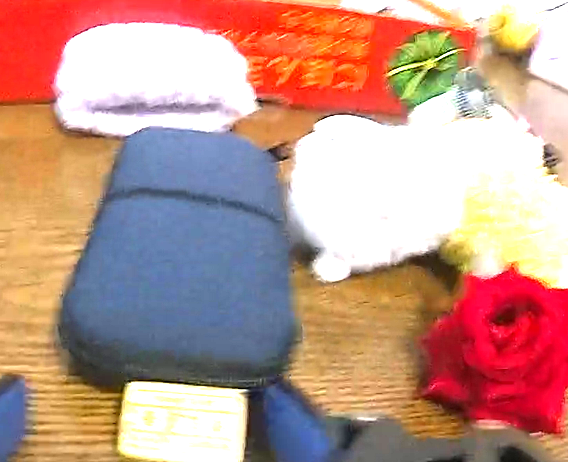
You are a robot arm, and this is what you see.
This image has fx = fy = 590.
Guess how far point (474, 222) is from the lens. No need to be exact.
around 9 in

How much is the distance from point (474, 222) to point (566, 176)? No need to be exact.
around 8 in

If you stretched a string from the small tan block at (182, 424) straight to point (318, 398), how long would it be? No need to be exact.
around 2 in

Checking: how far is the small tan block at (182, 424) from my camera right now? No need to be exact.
around 6 in

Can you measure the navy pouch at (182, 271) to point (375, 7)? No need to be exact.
around 16 in

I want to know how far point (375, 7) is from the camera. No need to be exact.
around 20 in

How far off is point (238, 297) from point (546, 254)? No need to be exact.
around 4 in

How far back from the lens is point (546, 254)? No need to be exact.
around 8 in

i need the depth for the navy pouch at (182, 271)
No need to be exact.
around 7 in

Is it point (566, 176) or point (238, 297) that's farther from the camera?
point (566, 176)

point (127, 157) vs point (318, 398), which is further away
point (127, 157)

